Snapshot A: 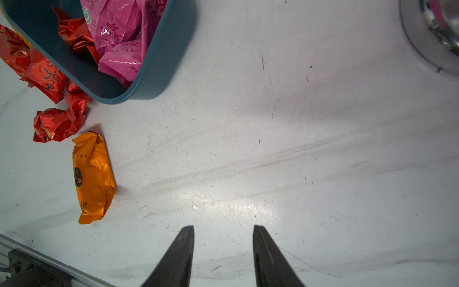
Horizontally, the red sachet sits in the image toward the left.
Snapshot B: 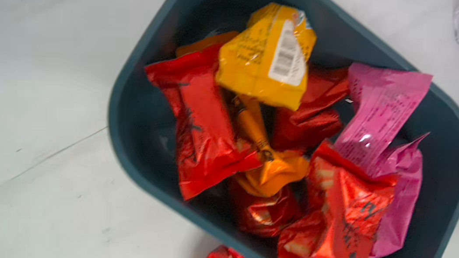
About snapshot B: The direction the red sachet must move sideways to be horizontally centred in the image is left.
